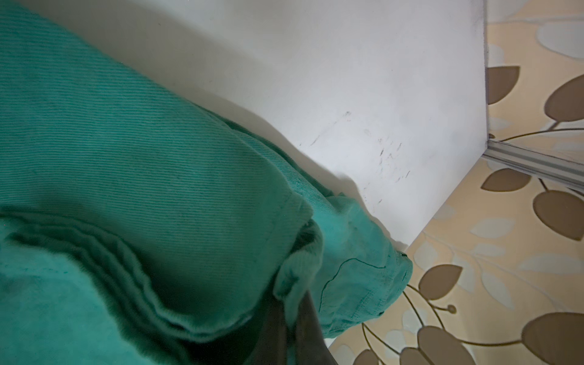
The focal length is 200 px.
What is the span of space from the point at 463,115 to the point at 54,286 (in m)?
0.521

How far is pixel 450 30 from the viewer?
0.842 feet

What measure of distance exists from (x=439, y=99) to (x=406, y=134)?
7.4 cm

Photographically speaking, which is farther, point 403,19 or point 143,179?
point 403,19

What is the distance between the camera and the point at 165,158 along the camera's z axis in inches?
4.17

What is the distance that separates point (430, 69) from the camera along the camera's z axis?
26.9 cm

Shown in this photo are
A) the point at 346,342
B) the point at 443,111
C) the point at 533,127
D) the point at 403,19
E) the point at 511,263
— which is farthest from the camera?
the point at 346,342

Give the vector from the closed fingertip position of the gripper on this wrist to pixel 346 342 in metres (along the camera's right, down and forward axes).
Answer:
(0.155, 0.370, 0.477)

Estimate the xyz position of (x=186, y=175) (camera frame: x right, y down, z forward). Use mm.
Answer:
(-56, -3, 109)

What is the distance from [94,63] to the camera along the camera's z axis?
0.094m

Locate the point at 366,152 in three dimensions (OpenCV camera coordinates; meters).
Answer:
(0.102, -0.037, 0.274)

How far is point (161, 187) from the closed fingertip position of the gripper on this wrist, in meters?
0.084

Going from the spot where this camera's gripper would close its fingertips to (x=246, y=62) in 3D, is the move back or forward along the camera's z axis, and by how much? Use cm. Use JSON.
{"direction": "forward", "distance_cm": 6.4}

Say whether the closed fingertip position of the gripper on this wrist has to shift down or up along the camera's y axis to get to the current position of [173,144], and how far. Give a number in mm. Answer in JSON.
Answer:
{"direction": "up", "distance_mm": 69}

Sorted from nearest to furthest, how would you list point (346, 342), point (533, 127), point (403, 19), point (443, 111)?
1. point (403, 19)
2. point (443, 111)
3. point (533, 127)
4. point (346, 342)

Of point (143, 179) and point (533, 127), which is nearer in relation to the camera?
point (143, 179)

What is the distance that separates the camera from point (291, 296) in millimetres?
82

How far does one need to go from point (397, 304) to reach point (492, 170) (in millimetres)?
397

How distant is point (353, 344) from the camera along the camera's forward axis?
1.833 feet

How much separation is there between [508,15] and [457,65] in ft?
0.277

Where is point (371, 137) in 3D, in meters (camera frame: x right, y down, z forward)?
(0.105, -0.054, 0.267)

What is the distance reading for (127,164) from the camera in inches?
4.05

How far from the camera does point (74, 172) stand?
97 millimetres

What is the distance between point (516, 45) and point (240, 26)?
40.8 cm

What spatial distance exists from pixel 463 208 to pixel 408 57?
0.454 metres

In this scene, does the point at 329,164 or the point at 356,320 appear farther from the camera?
the point at 356,320

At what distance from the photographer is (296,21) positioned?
0.537ft
